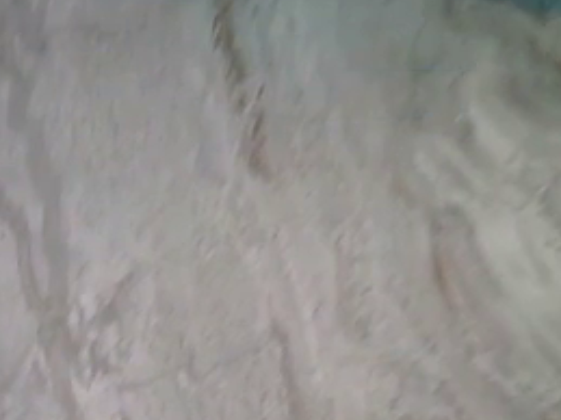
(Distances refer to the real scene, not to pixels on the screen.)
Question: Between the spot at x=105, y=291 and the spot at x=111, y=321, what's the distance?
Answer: Looks like 1.4cm.

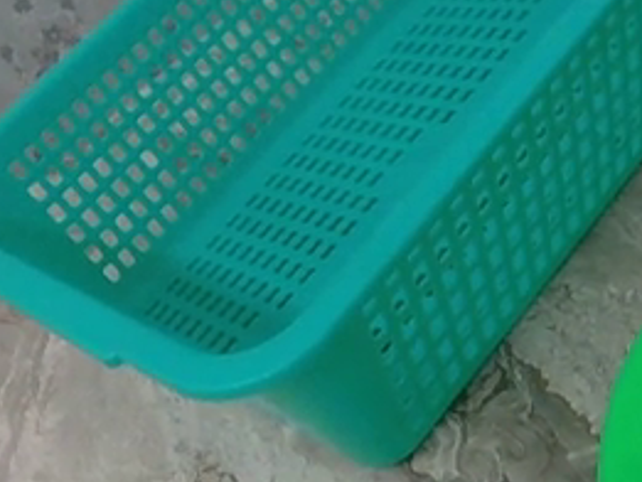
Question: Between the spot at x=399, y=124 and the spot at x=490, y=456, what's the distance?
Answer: Looks like 20.3cm.

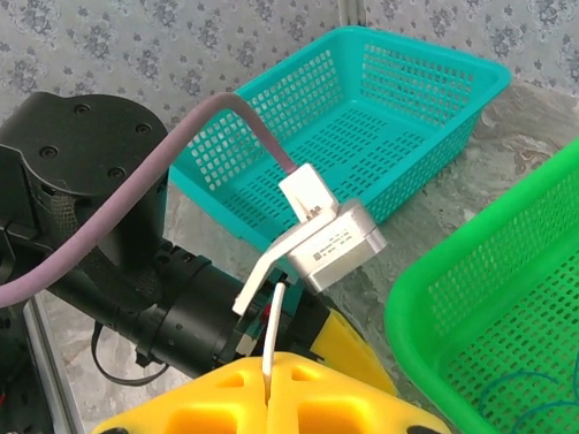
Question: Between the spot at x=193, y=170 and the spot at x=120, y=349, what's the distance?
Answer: Looks like 22.5cm.

